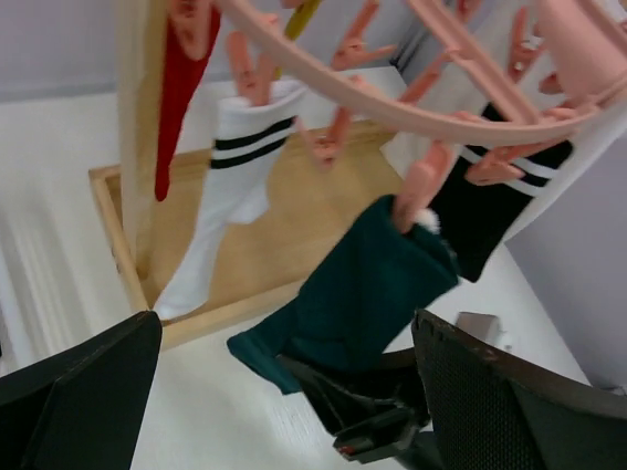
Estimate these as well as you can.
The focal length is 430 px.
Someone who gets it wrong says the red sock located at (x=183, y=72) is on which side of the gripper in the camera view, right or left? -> Right
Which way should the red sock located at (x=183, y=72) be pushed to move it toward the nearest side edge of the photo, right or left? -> Left
